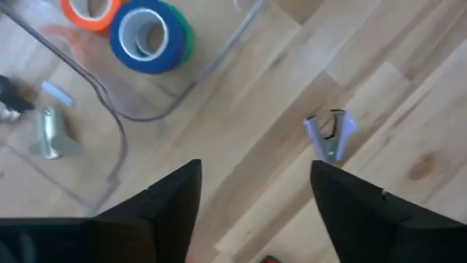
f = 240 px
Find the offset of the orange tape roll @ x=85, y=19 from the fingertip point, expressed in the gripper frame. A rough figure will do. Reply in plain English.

In the tool frame, the orange tape roll @ x=85, y=19 is offset from the fingertips by 0.15 m left, 0.08 m up and 0.15 m forward.

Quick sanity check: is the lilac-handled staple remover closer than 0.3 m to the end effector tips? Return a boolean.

True

